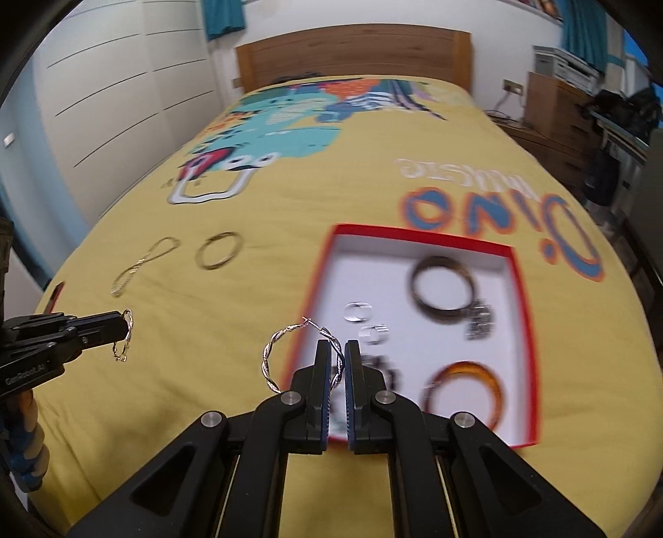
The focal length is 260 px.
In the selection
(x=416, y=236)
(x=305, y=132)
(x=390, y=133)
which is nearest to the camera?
(x=416, y=236)

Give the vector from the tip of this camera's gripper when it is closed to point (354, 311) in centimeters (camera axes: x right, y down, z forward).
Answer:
(1.6, -0.9, 11.7)

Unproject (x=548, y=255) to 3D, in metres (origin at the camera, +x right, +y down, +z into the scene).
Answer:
(0.281, -0.035, 0.254)

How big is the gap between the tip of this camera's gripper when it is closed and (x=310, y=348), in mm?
94

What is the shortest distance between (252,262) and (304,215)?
99 mm

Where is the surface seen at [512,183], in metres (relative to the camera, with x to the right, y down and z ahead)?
(0.337, -0.190, 0.379)

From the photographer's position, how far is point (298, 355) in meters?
0.21

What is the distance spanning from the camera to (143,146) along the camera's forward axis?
94.4 centimetres

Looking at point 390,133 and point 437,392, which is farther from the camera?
point 390,133

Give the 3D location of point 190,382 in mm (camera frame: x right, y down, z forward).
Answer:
(-147, 100, 211)

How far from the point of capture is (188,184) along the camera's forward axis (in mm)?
510

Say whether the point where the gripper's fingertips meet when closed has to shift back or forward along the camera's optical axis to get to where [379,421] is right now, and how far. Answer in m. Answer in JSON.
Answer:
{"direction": "back", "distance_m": 0.057}

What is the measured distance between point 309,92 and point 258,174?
96.5 cm

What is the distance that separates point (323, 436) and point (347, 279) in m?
0.21

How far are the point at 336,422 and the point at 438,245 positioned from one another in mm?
201

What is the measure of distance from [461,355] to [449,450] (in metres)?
0.17

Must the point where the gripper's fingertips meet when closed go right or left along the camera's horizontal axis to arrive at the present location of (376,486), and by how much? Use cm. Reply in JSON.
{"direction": "right", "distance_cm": 2.8}

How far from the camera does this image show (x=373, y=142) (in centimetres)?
53.6

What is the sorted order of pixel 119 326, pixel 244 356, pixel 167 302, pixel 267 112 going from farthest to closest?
1. pixel 267 112
2. pixel 167 302
3. pixel 244 356
4. pixel 119 326

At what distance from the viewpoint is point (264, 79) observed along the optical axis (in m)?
1.31

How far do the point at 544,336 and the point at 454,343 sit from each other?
0.11 meters

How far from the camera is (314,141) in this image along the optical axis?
0.57 meters

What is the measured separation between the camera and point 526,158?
49.5 centimetres

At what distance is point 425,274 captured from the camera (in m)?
0.26

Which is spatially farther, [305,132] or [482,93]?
[482,93]

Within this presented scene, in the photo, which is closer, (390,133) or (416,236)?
(416,236)

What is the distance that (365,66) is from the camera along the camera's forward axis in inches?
46.03
